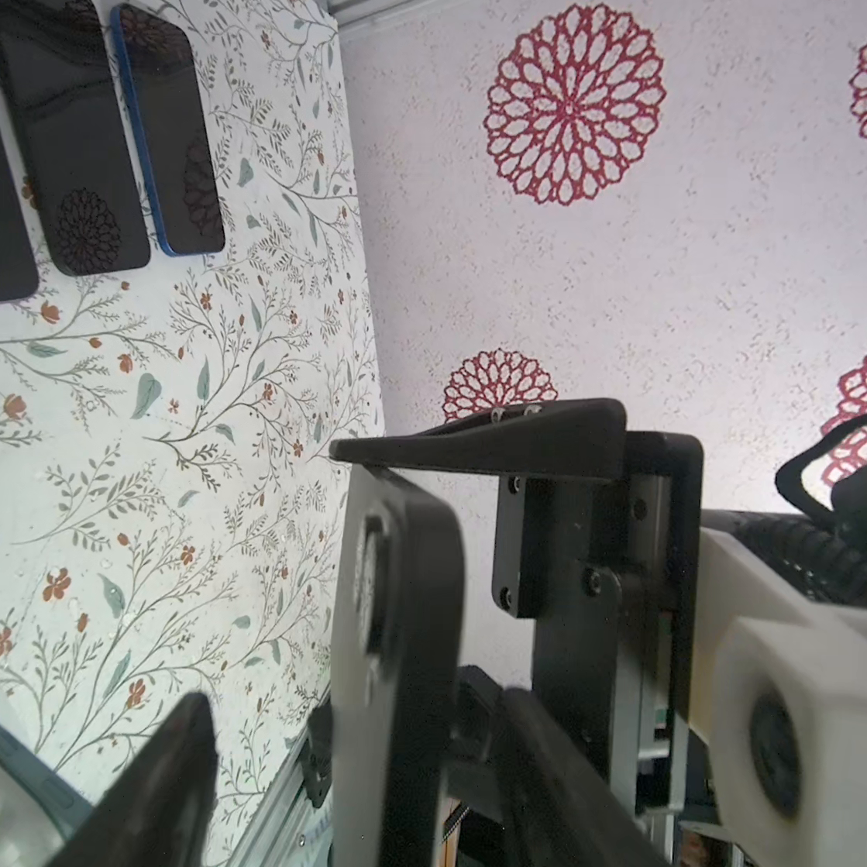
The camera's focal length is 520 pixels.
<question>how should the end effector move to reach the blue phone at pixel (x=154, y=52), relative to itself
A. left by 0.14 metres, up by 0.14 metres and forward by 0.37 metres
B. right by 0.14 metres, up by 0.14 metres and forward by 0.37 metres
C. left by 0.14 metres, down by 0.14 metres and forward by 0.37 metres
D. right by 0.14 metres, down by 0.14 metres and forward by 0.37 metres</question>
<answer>A</answer>
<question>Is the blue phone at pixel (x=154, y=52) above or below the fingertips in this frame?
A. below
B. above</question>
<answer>B</answer>
